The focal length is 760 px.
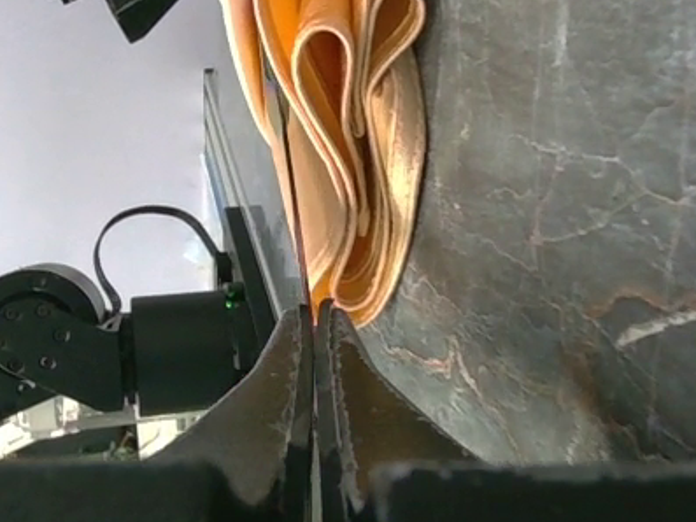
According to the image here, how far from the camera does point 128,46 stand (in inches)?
24.18

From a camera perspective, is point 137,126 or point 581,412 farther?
point 137,126

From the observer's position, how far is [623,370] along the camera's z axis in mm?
101

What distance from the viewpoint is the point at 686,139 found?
0.282 feet

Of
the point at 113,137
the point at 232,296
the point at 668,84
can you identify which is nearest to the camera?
the point at 668,84

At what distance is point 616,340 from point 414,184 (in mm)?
70

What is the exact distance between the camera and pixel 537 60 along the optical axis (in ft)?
0.379

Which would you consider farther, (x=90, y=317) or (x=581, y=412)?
(x=90, y=317)

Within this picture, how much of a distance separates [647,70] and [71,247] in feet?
2.198

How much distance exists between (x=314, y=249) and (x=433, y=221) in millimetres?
35

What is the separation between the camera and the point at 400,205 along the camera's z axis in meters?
0.167

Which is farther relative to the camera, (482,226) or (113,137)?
(113,137)

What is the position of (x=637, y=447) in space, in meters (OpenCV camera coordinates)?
(0.037, 0.024, 0.099)

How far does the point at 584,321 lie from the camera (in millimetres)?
109

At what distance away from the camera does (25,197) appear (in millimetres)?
657

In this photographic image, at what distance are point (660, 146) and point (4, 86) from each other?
617 millimetres

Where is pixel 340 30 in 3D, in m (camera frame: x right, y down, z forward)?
(-0.001, -0.045, 0.146)

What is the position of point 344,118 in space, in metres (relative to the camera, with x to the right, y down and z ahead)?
(-0.001, -0.031, 0.162)

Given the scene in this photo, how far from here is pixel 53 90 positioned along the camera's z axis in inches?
24.27

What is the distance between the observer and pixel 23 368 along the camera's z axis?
34.1 cm

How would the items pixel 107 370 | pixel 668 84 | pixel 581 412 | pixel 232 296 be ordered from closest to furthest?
pixel 668 84, pixel 581 412, pixel 107 370, pixel 232 296

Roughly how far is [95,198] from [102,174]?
0.025m

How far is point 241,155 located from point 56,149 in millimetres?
269
